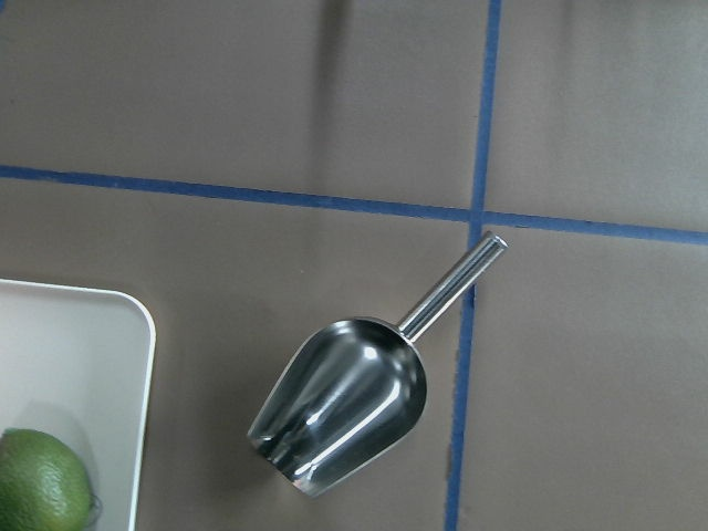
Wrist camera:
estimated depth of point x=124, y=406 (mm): 399
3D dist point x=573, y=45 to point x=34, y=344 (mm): 492
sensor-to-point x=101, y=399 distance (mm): 400
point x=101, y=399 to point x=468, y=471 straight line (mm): 292
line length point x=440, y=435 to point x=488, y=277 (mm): 129
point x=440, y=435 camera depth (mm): 399
